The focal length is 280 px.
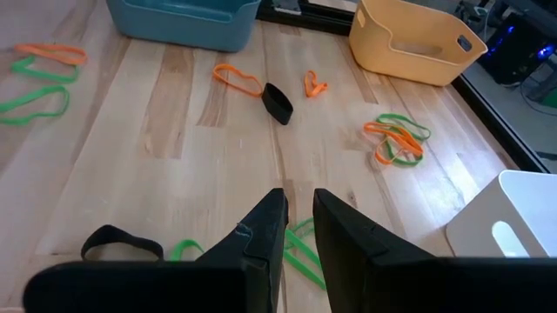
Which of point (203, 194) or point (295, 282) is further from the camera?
point (203, 194)

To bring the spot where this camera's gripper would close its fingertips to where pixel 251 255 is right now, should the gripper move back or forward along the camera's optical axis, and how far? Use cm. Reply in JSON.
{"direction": "back", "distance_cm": 4.9}

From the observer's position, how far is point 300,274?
227 millimetres

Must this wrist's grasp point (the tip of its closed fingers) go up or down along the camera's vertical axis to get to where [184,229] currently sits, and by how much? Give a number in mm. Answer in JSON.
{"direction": "down", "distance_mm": 42}

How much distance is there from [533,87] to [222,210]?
3.468 meters

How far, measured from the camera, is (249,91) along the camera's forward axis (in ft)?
1.185

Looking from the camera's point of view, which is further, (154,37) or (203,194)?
(154,37)

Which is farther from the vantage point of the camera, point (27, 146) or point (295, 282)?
point (27, 146)

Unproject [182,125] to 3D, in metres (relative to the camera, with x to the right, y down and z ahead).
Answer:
(-0.101, -0.031, 0.301)

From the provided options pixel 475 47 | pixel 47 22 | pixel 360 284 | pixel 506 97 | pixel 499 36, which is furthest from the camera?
pixel 499 36

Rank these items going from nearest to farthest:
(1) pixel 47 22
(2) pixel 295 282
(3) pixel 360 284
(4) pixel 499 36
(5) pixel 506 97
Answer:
(3) pixel 360 284 < (2) pixel 295 282 < (1) pixel 47 22 < (5) pixel 506 97 < (4) pixel 499 36

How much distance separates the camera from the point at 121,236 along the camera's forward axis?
20.1 cm

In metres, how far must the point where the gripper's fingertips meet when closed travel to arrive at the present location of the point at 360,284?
0.046

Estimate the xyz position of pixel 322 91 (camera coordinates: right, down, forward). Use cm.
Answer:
(6.3, -9.0, 40.3)

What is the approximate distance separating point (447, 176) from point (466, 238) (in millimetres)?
107

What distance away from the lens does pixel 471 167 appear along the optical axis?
368mm

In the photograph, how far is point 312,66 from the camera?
442 millimetres

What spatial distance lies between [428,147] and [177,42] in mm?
369

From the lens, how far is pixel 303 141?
328 millimetres

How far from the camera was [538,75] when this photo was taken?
2.607 metres

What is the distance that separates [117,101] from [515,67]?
131.43 inches

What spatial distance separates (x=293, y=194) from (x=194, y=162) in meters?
0.101

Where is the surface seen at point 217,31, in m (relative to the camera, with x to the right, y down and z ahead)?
(-0.081, -0.164, 0.377)

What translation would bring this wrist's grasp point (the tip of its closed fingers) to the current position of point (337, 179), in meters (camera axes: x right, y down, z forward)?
(0.052, 0.008, 0.192)

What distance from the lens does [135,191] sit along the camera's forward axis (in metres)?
0.241

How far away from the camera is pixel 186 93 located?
1.101 ft

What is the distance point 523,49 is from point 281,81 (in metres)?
3.168
